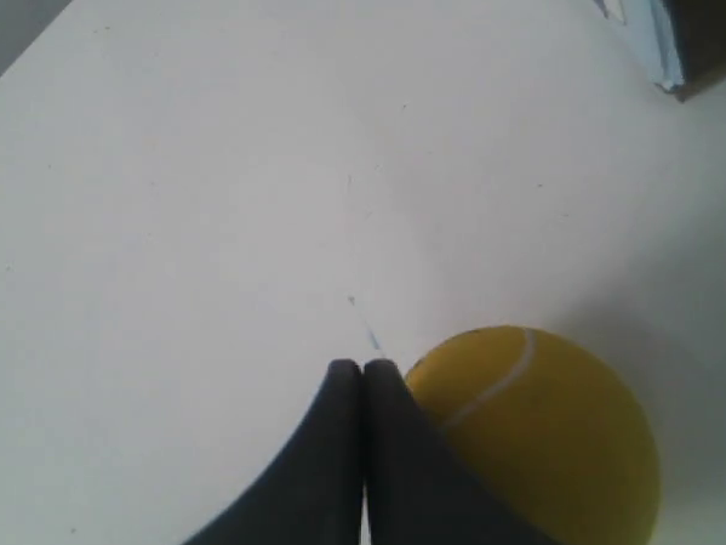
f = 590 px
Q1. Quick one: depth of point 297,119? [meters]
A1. Around 0.226 m

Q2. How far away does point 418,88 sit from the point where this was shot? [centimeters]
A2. Around 20.4 cm

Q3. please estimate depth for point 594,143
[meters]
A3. Around 0.173 m

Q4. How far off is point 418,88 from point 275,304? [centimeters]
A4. Around 9.1 cm

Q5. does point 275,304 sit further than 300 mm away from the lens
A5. Nope

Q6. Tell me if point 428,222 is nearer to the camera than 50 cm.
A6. Yep

